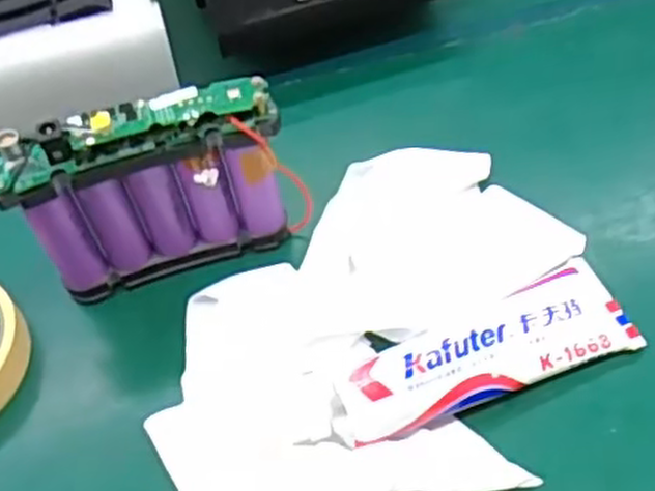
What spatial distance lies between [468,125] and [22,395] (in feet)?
0.896

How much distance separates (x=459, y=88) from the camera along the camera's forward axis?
18.37 inches

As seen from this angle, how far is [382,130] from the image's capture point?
46.5cm

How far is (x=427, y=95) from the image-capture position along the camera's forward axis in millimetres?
468

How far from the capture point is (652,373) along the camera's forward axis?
0.332 m

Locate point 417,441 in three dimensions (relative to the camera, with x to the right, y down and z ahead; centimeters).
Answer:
(3.6, 7.9, 32.1)

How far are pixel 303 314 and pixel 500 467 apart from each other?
0.111 meters

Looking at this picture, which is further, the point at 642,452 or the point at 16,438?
the point at 16,438

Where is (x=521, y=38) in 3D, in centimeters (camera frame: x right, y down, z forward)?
(11.7, -12.4, 47.6)

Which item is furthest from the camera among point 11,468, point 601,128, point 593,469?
point 601,128

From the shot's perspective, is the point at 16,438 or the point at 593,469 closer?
the point at 593,469

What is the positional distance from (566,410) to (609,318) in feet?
0.151

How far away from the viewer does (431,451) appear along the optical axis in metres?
0.318

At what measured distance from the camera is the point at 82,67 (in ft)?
1.411

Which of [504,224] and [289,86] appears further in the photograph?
[289,86]

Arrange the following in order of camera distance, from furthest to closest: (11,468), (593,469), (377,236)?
(377,236), (11,468), (593,469)

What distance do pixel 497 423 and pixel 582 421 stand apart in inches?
1.36

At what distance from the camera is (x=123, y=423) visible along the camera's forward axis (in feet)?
1.158

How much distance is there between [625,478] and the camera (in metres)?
0.305

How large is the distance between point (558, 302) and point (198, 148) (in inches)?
6.55

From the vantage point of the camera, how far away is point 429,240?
0.382m

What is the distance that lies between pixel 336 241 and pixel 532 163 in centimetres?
12.5

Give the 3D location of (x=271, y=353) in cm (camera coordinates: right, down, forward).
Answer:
(-2.5, 4.7, 35.2)
